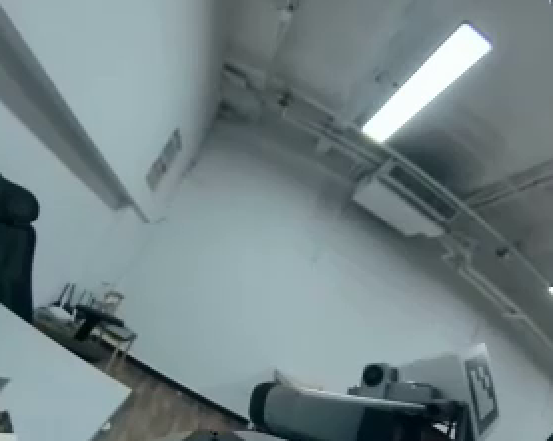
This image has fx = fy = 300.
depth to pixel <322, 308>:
328.2 centimeters
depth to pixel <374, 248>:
359.5 centimeters
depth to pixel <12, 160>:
104.9 centimeters
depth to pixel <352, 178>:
368.9 centimeters
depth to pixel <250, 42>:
254.1 centimeters
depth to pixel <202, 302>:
298.6 centimeters
